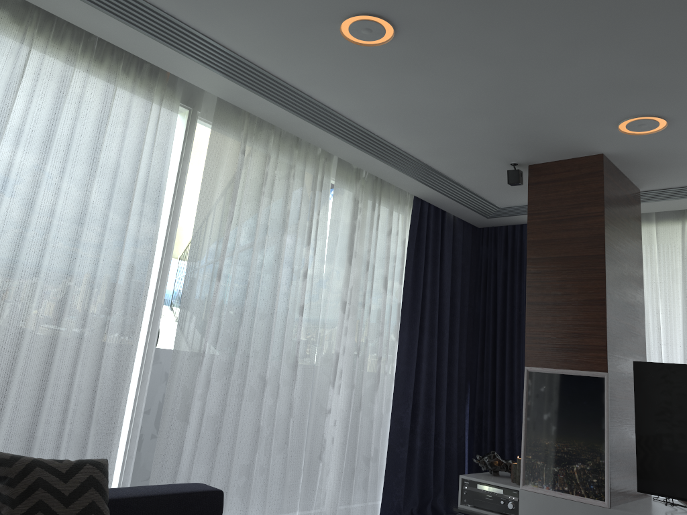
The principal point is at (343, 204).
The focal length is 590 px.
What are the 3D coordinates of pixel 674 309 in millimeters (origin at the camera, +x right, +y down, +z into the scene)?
(2574, 815, 4607)

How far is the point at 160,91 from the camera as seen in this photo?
132 inches

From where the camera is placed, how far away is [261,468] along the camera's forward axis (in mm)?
3570

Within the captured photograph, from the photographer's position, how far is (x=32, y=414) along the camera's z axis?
2654 mm

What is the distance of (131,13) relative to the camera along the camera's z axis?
109 inches

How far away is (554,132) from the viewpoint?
3533 mm

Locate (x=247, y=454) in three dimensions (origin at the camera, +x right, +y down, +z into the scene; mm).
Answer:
(-562, 1469, 3485)

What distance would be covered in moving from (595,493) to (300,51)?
283cm

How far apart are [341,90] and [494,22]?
101 cm

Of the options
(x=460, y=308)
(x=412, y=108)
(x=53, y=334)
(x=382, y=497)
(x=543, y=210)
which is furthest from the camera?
(x=460, y=308)

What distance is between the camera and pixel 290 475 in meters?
3.74

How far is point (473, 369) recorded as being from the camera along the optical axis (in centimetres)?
546

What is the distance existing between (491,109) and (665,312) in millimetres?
2534

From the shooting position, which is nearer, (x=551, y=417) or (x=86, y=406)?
(x=86, y=406)

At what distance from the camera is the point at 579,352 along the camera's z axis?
139 inches

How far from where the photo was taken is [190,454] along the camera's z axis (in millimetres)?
3203

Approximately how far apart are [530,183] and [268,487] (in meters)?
2.57

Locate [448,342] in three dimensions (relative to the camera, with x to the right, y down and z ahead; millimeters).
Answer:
(936, 1235, 5286)

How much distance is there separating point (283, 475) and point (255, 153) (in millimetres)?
2012

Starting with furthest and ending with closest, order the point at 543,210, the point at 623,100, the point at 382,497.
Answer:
the point at 382,497 → the point at 543,210 → the point at 623,100

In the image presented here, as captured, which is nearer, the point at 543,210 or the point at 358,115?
the point at 358,115

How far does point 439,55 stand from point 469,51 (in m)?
0.14

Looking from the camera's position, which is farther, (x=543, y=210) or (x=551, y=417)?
(x=543, y=210)
